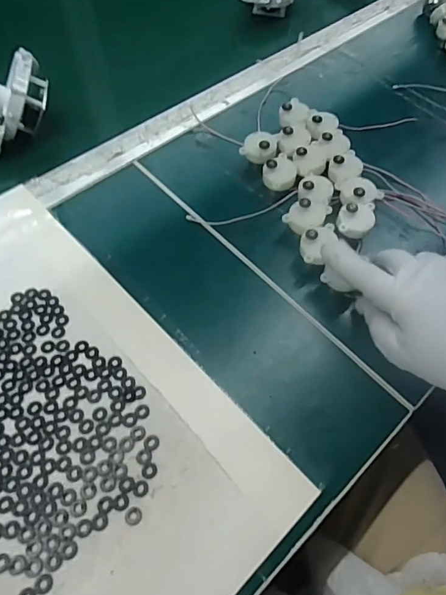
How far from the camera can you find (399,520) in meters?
0.44

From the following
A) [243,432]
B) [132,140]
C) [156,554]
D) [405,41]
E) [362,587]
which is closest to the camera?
[156,554]

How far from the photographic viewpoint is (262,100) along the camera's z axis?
0.50 metres

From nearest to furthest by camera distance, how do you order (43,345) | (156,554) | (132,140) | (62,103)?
(156,554), (43,345), (132,140), (62,103)

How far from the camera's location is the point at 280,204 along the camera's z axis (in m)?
0.42

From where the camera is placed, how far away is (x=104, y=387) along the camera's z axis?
334 mm

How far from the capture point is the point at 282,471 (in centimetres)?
30.4

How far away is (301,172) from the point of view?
414 millimetres

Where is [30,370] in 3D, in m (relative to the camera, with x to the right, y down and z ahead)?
(-0.144, 0.055, 0.340)

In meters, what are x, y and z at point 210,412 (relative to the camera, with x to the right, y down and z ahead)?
(-0.009, 0.084, 0.324)

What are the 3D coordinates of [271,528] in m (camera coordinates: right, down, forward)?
(0.032, 0.150, 0.287)

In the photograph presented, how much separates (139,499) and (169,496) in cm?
1.9

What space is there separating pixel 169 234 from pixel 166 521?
236 millimetres

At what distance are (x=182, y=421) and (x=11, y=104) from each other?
13.10 inches

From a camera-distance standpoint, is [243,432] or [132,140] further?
[132,140]

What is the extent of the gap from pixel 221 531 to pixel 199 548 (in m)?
0.02

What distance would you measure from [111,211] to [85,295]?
0.09 meters

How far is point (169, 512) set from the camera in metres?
0.29

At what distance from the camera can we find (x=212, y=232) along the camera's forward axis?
1.337 feet

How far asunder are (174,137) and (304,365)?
0.28 meters

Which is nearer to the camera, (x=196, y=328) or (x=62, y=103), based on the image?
(x=196, y=328)

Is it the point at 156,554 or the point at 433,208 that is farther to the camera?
the point at 433,208

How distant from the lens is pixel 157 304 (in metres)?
0.37
